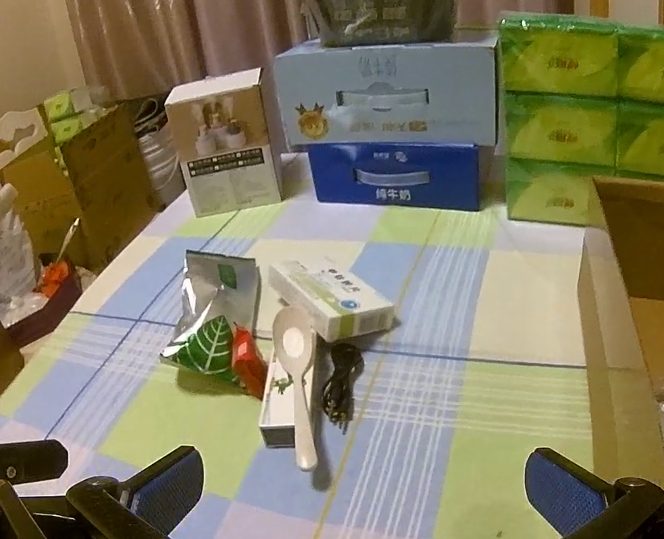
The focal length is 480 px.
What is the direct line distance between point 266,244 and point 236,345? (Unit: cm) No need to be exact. Around 22 cm
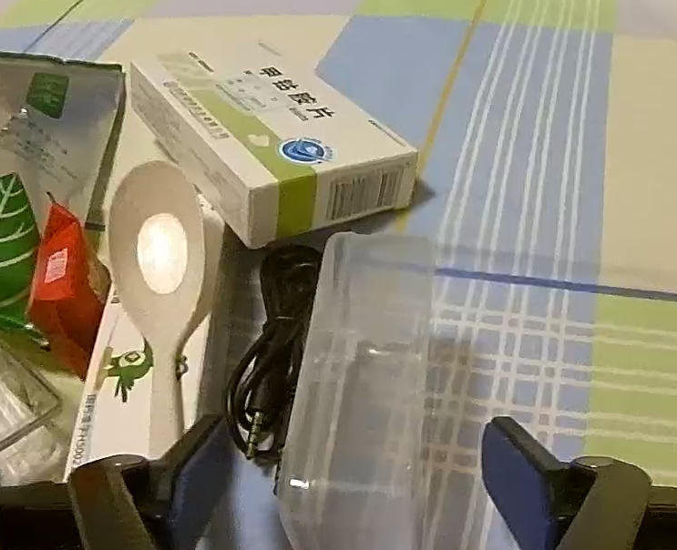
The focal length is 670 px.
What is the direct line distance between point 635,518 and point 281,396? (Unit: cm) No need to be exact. Around 14 cm
